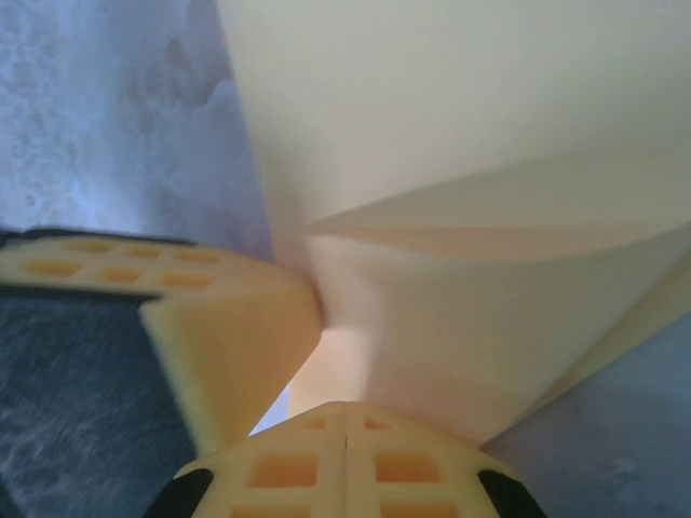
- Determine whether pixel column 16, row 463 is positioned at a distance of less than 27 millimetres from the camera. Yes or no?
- no
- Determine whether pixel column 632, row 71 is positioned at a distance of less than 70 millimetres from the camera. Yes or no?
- yes
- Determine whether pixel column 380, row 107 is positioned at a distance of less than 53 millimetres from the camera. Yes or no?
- no
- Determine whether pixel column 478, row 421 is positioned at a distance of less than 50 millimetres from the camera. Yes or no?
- no
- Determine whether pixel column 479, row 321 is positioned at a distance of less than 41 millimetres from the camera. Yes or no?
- no
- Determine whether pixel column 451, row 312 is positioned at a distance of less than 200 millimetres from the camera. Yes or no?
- yes
